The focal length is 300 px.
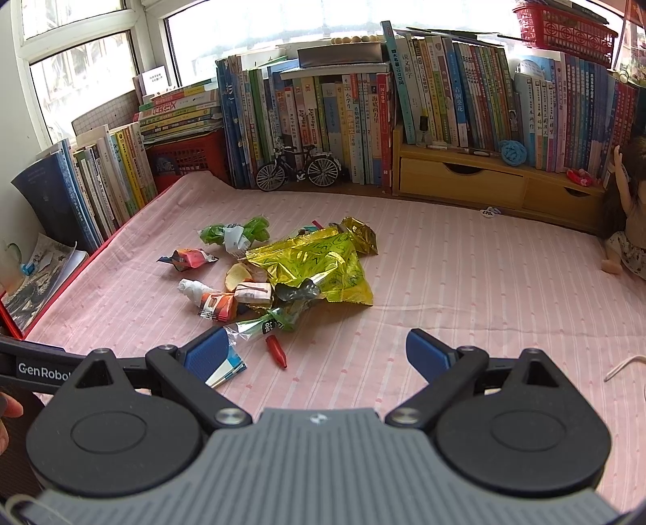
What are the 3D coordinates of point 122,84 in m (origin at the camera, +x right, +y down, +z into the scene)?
(-0.607, -0.531, 0.664)

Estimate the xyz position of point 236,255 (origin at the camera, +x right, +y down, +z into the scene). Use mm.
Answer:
(-122, -3, 433)

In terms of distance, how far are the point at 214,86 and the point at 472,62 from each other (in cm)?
50.9

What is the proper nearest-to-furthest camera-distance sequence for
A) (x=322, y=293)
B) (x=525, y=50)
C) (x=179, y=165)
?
(x=322, y=293) → (x=525, y=50) → (x=179, y=165)

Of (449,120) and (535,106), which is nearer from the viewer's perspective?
(535,106)

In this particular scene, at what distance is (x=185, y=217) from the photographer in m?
0.576

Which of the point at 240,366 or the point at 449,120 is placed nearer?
the point at 240,366

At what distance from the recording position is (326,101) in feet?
1.740

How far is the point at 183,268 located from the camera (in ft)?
1.417

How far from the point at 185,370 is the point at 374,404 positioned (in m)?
0.240

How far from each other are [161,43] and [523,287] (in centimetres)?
110.3

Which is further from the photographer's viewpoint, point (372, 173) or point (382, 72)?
point (372, 173)

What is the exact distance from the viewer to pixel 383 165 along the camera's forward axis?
54.0cm

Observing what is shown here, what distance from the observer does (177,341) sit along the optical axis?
0.343 meters

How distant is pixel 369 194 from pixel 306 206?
0.126 metres

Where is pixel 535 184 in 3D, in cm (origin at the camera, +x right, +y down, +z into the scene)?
(39.4, -13.2, 43.3)

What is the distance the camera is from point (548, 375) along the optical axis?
0.064m

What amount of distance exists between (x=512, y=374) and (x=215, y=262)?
0.443 metres

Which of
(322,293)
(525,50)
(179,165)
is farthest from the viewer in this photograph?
(179,165)

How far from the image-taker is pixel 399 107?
0.491 m

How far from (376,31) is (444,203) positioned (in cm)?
48.4

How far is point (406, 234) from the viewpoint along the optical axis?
46.1cm

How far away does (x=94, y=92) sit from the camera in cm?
58.7
